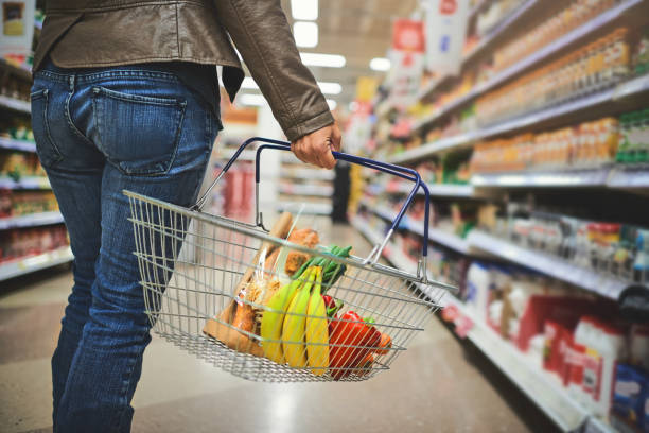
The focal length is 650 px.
[INFO] width of the banana bunch at (298, 324): 9 centimeters
[INFO] the banana bunch at (298, 324) camera distance: 89 centimeters
